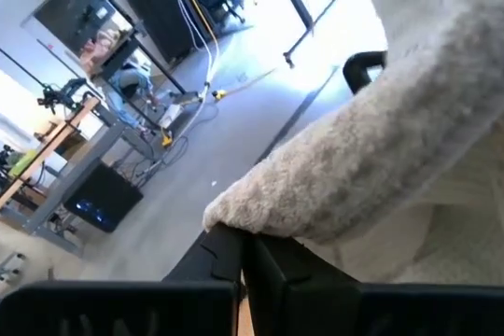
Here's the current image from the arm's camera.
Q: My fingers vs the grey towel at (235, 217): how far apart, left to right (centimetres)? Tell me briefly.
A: About 0.4 centimeters left.
